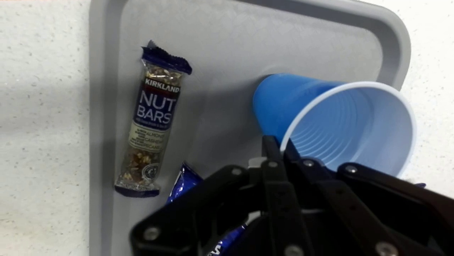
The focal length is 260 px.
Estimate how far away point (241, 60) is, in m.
0.253
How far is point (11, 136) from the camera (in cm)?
24.6
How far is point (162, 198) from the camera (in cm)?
29.4
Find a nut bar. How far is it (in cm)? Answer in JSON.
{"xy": [151, 120], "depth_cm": 24.0}
